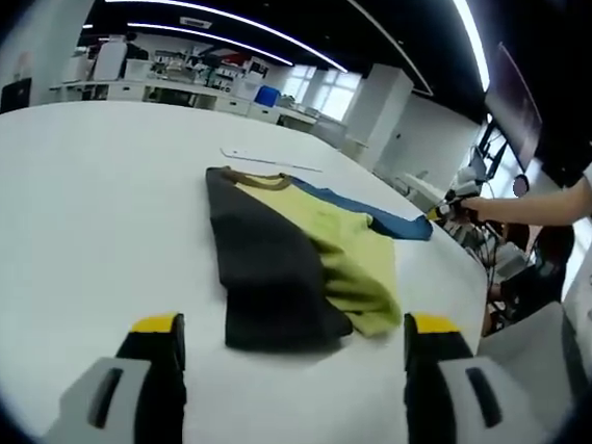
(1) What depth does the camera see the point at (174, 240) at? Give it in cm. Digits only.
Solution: 19.8
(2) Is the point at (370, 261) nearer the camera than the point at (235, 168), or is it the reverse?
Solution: point at (370, 261)
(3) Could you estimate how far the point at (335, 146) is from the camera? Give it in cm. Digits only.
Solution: 270.3
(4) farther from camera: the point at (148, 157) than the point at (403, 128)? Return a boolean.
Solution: false
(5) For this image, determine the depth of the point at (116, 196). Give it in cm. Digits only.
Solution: 20.4
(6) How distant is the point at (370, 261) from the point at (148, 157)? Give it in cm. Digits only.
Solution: 40.2
